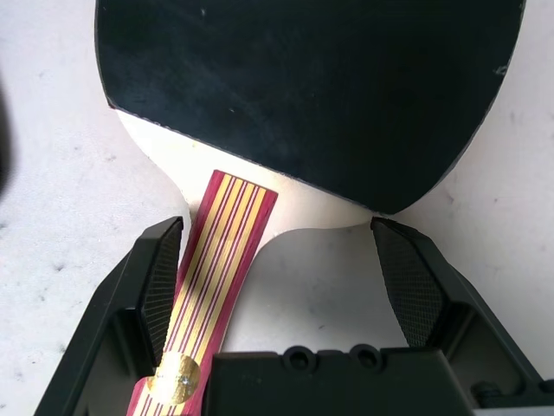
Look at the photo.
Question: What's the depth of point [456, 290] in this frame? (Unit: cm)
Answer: 8.4 cm

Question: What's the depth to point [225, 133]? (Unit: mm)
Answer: 132 mm

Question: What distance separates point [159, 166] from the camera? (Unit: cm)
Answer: 13.8 cm

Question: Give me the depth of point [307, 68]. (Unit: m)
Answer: 0.120 m

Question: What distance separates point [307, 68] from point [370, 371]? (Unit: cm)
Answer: 9.8 cm

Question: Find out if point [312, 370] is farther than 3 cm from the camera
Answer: Yes

